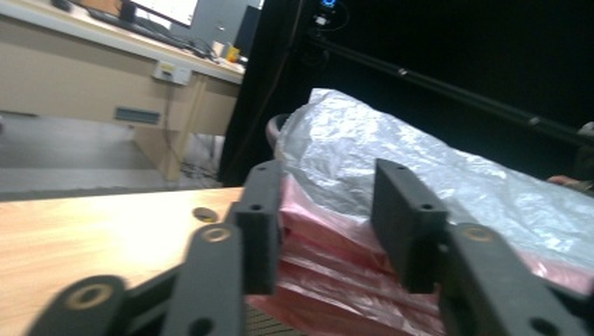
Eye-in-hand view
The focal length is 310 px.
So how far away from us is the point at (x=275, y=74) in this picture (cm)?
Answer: ~149.0 cm
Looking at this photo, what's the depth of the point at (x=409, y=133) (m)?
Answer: ~0.185 m
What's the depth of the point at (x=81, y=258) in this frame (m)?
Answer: ~0.370 m
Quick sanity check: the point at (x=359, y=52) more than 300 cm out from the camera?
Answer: no
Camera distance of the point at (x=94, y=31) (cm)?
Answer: ~119.1 cm
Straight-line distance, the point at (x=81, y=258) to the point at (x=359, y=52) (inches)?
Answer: ~49.6 in
